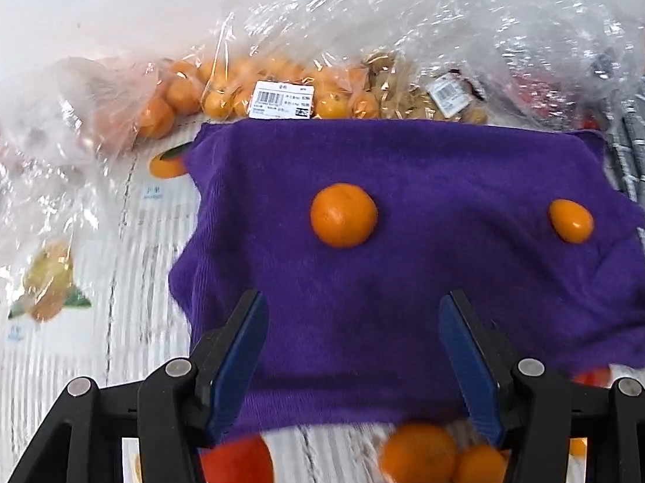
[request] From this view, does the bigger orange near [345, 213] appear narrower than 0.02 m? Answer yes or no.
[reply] no
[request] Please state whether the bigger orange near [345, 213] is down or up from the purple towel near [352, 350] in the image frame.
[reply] up
